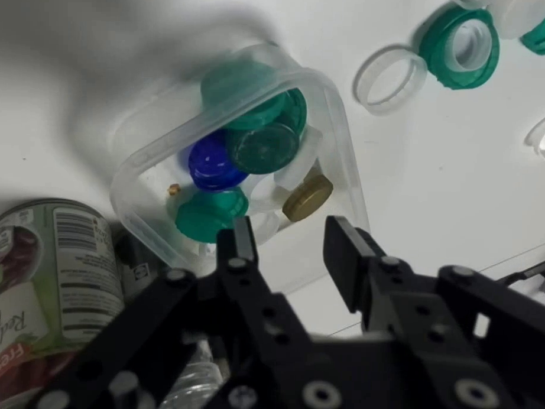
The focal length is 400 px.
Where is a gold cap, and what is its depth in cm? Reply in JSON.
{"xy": [312, 192], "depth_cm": 27.2}
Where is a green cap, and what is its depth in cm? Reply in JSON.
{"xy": [459, 80], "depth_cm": 23.5}
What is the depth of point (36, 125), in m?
0.196
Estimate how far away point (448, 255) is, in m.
0.482
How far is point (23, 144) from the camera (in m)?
0.201
